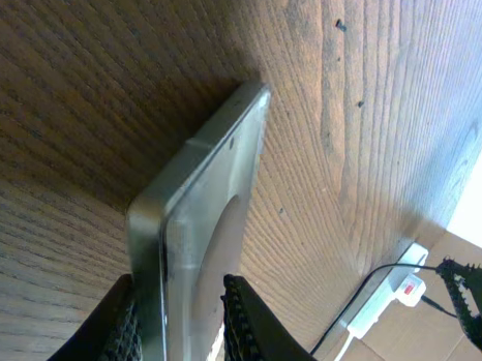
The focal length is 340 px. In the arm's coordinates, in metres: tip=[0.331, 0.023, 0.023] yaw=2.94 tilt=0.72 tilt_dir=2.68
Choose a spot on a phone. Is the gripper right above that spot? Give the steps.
Phone: pixel (202, 212)
Where the gripper would land: (182, 285)
Gap right in the image ≈ 0.013 m
Gap up in the image ≈ 0.017 m
Image right, in the arm's axes = (cos(yaw), sin(yaw)) = (cos(2.94), sin(2.94)) = (-0.980, 0.200)
Image up, in the arm's axes = (-sin(yaw), cos(yaw)) = (-0.200, -0.980)
Move = gap right * image right + gap up * image up = 0.013 * (-0.980, 0.200) + 0.017 * (-0.200, -0.980) = (-0.016, -0.014) m
Goal = tip + move = (0.331, 0.023) + (-0.016, -0.014) = (0.315, 0.009) m
Length of the move = sqrt((-0.016)^2 + (-0.014)^2) = 0.021 m
Lined up (within 0.02 m)? 0.021 >= 0.02, so no
